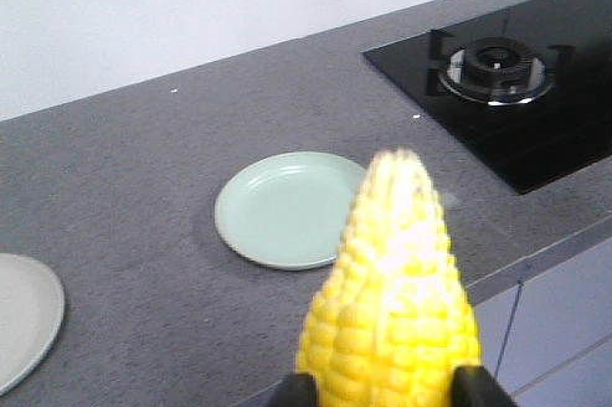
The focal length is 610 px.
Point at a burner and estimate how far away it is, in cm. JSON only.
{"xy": [494, 71], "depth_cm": 89.9}
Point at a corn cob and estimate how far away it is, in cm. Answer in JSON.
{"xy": [390, 329], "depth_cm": 11.3}
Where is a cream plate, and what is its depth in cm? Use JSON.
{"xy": [282, 209], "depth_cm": 74.6}
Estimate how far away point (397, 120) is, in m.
0.881
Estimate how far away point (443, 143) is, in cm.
84.7
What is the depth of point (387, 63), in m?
0.979
